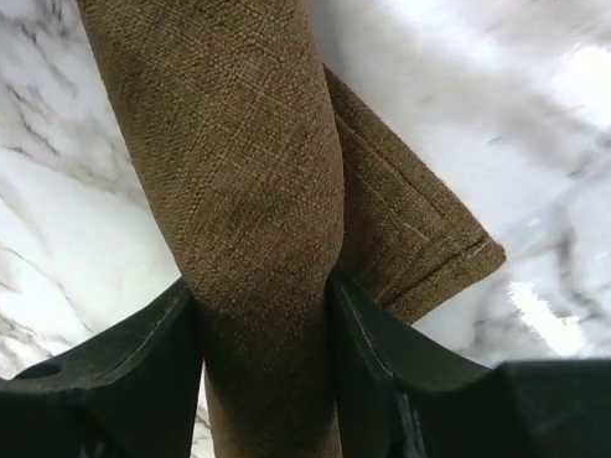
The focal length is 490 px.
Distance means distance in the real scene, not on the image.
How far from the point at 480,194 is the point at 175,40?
0.09 m

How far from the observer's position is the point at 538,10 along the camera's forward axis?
0.11 metres

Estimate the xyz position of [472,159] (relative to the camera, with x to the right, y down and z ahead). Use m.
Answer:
(0.044, -0.019, 0.129)

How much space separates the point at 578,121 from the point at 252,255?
8.6cm

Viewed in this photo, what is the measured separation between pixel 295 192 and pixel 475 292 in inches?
2.56

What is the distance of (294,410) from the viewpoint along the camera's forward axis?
0.416ft

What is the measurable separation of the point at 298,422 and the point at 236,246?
0.05 meters

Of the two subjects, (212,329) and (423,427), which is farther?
(212,329)

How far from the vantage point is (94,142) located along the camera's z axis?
159mm

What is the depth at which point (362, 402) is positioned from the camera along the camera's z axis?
0.277 feet

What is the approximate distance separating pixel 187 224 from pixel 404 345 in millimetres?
58

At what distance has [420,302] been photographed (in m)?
0.14

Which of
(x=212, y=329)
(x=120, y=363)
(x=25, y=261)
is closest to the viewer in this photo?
(x=120, y=363)

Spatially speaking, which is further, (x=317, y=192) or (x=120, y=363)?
(x=317, y=192)

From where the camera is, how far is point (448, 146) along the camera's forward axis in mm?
130

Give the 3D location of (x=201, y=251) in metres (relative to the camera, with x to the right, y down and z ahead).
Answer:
(-0.025, 0.005, 0.116)

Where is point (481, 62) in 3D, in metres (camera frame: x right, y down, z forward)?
(0.044, -0.041, 0.120)

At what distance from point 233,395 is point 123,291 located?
0.07m

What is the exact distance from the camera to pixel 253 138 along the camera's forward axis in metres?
0.11

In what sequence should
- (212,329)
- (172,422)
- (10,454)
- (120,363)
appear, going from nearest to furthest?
(10,454) < (120,363) < (172,422) < (212,329)

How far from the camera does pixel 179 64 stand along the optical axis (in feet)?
0.34

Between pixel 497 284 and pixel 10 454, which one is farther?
pixel 497 284

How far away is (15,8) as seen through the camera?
0.488 feet
